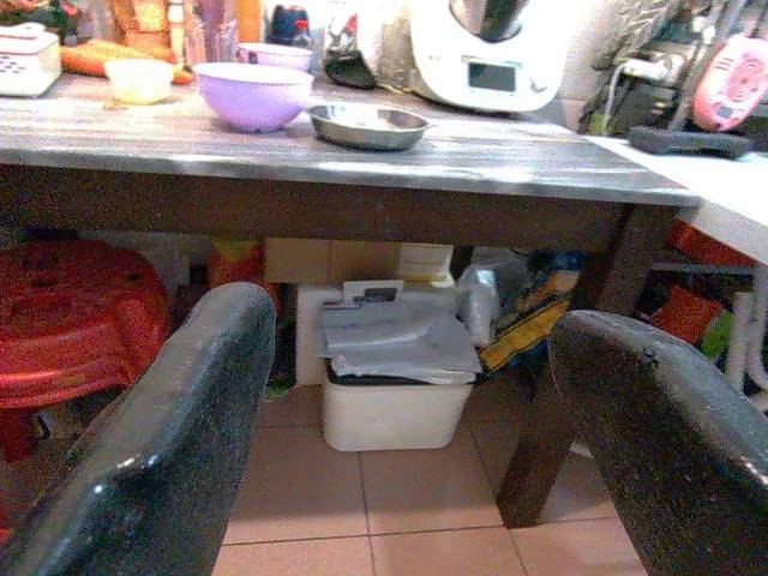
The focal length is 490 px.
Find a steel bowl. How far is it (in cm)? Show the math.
Position in the image: (385, 131)
Edges: (312, 121), (422, 132)
Span in pixels = √((422 - 312)² + (132 - 121)²) = 111 px
True span ≈ 13.0 cm
Depth = focal length × true span / span in pixels = 490 × 13.0 / 111 = 57.4 cm
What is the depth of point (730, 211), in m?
0.567
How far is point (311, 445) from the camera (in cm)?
110.2
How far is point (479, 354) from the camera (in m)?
1.191
